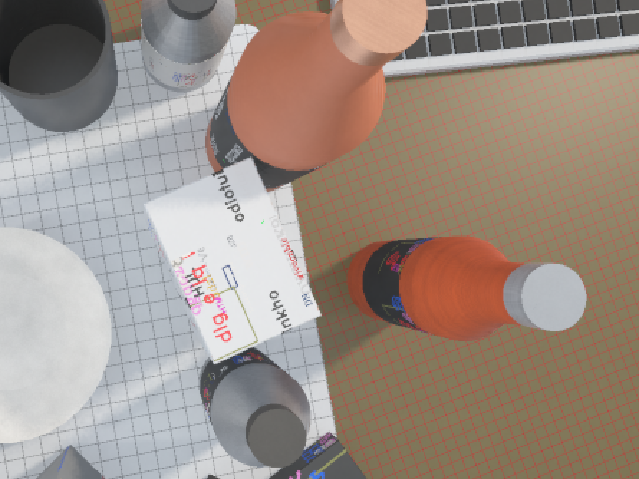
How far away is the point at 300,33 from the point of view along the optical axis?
1.076ft

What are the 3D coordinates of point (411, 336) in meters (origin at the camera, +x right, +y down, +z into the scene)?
(0.067, 0.072, 0.578)

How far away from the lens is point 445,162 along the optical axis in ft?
1.928

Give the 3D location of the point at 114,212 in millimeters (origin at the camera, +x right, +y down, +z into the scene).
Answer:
(-149, -19, 528)

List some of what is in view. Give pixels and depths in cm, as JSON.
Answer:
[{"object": "bottle", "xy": [185, 26], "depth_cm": 42.7}, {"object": "box", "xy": [230, 260], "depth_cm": 39.9}]

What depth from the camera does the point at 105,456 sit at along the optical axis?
52.3cm

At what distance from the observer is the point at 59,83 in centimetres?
51.7

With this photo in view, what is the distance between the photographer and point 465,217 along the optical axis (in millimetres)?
590

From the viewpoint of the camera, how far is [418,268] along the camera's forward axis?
43.2 cm

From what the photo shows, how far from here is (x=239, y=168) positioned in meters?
0.401

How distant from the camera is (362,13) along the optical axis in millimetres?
259
